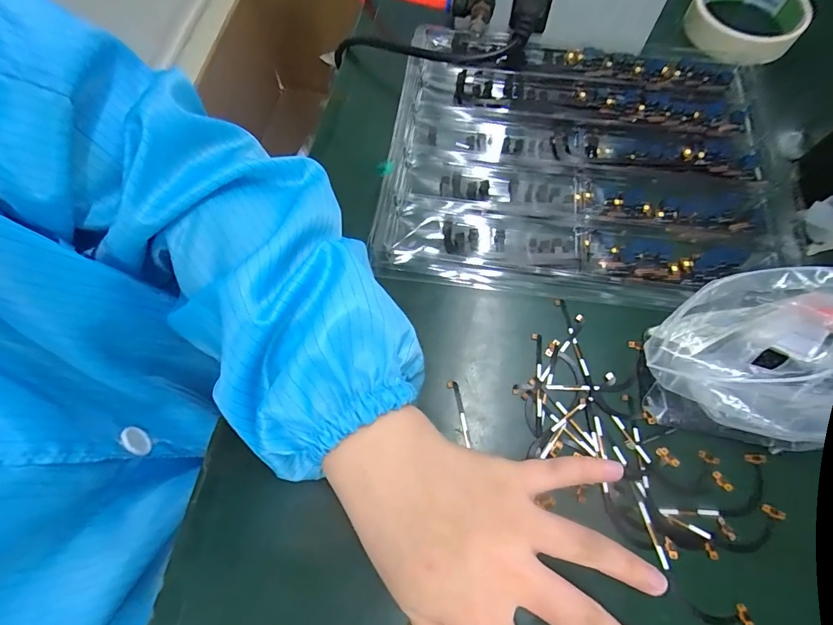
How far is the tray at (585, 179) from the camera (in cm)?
29.3
